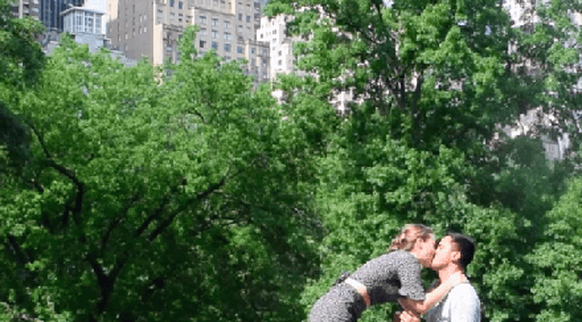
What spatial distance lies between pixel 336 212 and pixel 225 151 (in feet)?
8.78

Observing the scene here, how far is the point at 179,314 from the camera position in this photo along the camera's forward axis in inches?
776

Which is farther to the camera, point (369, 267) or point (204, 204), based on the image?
point (204, 204)

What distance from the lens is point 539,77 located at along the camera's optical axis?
1911 cm

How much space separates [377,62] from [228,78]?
3.33 meters

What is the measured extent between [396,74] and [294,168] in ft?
10.1

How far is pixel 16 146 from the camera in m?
16.4

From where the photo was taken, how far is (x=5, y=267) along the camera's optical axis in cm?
1923

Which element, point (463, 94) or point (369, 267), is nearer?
point (369, 267)

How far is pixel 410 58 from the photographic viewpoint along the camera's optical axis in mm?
18595

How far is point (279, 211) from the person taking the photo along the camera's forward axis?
19.8 meters

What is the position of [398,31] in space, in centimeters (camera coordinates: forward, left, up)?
(1866, -207, 249)

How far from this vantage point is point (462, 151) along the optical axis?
18405 millimetres

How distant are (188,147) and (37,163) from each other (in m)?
2.80

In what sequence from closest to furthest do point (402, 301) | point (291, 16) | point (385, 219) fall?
point (402, 301) → point (385, 219) → point (291, 16)

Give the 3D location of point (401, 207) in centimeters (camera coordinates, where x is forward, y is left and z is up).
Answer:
(1777, -204, -85)

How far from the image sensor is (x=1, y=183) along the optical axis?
57.2 ft

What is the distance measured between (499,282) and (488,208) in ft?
5.06

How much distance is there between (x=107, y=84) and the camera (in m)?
20.5

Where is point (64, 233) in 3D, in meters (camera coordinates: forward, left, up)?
(18.83, 4.25, -1.39)

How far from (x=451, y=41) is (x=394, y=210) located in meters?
3.26

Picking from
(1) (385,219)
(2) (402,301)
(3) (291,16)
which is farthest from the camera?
(3) (291,16)
